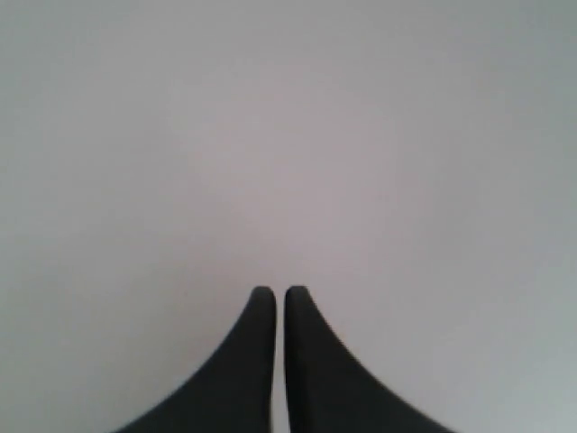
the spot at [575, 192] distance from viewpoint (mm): 370
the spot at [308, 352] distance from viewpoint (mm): 84
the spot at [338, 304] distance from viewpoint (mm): 345
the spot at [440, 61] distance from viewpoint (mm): 392
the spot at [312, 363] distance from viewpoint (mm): 80
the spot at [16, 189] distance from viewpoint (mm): 365
